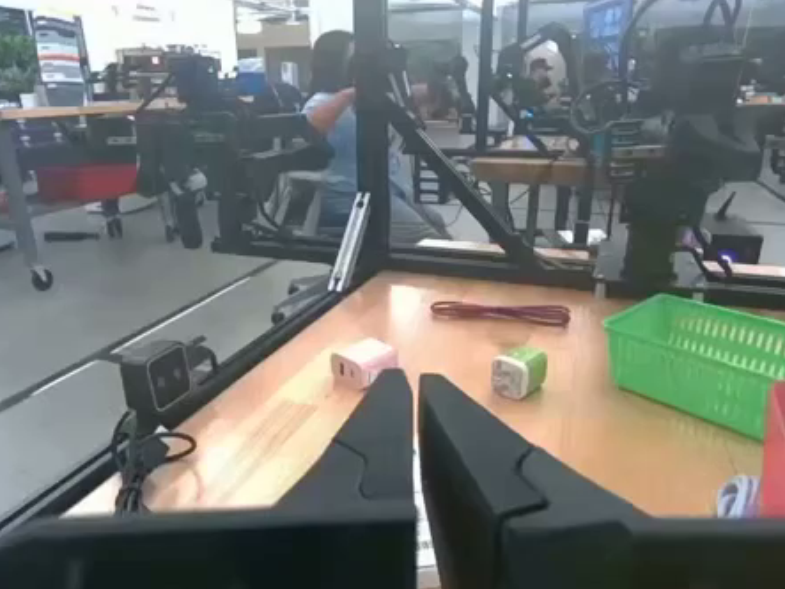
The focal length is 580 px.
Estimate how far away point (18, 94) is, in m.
3.139
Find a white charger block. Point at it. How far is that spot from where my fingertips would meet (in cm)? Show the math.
Where the fingertips would meet: at (432, 410), depth ≈ 10.9 cm
White charger block: at (360, 362), depth ≈ 48.7 cm
Forward = object depth − fingertip depth = 48.7 − 10.9 = 37.8 cm
Right of the fingertips ≈ -2.4 cm
Down from the fingertips ≈ 2.4 cm
Total distance = √(forward² + right² + down²) = √(37.8² + (-2.4)² + 2.4²) = 38.0 cm
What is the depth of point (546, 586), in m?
0.053
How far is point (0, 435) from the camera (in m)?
1.957
